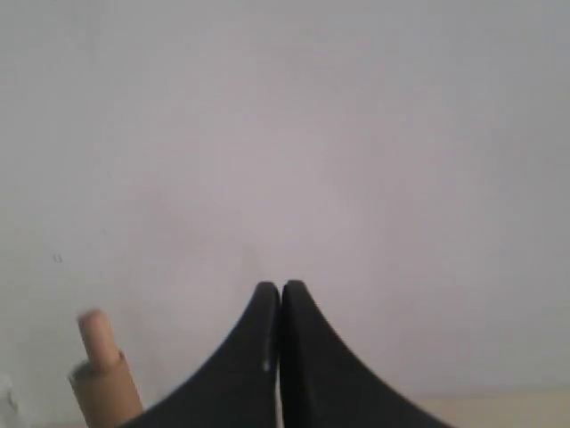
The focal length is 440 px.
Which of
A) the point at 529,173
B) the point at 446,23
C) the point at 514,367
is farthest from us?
the point at 514,367

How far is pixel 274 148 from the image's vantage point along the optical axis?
1.867 ft

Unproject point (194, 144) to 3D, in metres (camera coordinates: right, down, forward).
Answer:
(-0.117, -0.067, 0.577)

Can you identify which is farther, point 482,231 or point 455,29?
point 482,231

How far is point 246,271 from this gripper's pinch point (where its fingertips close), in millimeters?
502

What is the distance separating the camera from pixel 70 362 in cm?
67.5

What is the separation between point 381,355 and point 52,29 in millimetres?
626

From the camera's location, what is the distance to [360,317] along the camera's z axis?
0.620m

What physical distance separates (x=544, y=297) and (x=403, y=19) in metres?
0.399

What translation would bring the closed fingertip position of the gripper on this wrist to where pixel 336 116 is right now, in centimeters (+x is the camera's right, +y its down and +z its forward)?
(6.6, -13.2, 43.0)

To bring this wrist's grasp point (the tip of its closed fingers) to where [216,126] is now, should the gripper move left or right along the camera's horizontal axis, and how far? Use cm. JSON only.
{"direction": "left", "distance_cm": 8.6}

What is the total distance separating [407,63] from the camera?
1.718ft

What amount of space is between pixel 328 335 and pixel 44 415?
2.611 ft

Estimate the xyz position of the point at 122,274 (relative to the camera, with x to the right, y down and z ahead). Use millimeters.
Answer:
(-231, 112, 632)

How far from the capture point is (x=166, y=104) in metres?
0.571

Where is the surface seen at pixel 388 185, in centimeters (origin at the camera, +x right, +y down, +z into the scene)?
(13.5, -1.4, 56.4)

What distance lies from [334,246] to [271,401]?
0.533 metres

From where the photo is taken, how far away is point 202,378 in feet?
0.236

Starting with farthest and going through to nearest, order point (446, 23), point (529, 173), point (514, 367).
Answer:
point (514, 367) > point (529, 173) > point (446, 23)

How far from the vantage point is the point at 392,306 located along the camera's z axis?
609 mm

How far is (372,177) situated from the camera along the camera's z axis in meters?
0.564

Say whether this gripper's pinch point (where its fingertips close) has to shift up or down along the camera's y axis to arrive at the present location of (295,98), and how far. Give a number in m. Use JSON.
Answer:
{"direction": "up", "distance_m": 0.154}

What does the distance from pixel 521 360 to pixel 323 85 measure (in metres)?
0.462

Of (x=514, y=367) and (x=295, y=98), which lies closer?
(x=295, y=98)

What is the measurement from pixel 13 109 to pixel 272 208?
0.385 m

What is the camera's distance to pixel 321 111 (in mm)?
550
